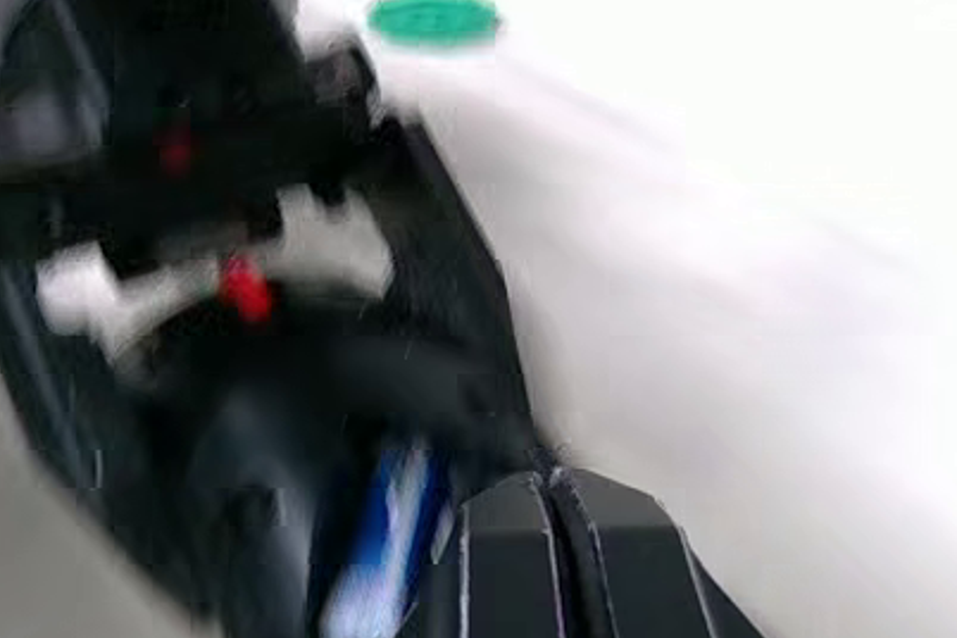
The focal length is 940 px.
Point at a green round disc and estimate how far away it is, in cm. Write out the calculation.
Position in the image: (439, 20)
Edge pixels: (370, 17), (498, 17)
Apparent span = 498 − 370 = 128 px
Actual span ≈ 4.8 cm
Distance from the camera = focal length × actual span / apparent span = 940 × 4.8 / 128 = 35.2 cm
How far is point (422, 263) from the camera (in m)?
0.174
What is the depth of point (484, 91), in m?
0.298
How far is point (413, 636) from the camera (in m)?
0.069
